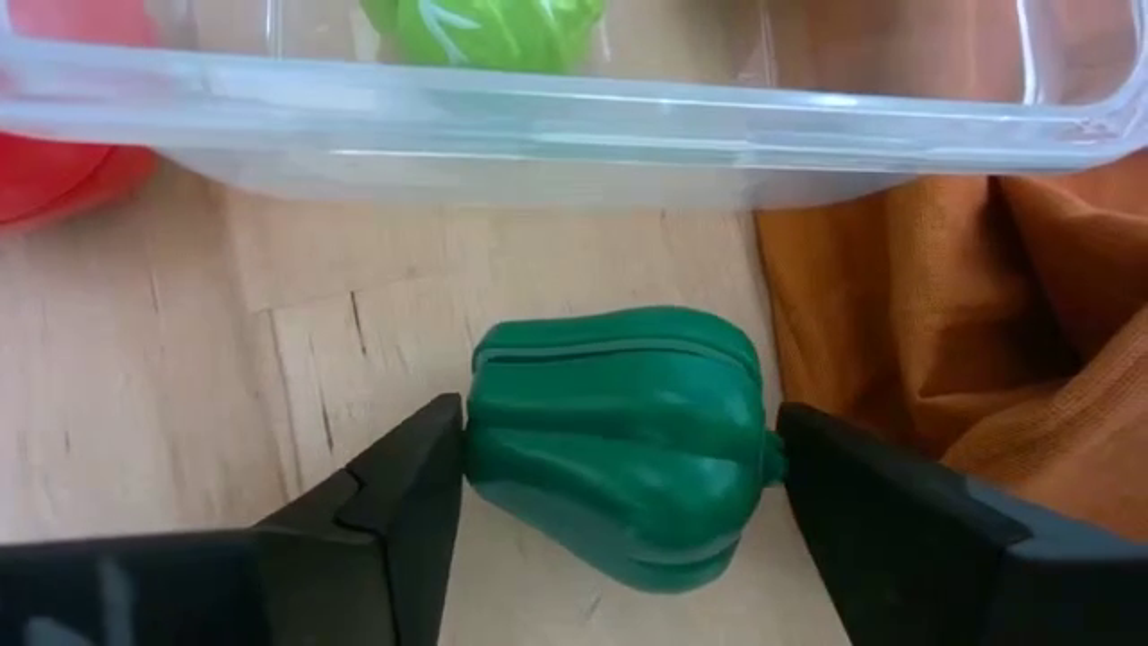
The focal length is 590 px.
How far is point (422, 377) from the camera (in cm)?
12.4
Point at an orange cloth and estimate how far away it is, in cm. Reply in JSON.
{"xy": [958, 284], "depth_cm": 11.9}
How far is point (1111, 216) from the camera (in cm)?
10.4
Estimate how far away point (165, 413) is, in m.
0.11
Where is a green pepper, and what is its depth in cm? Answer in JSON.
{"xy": [623, 451], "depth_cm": 9.2}
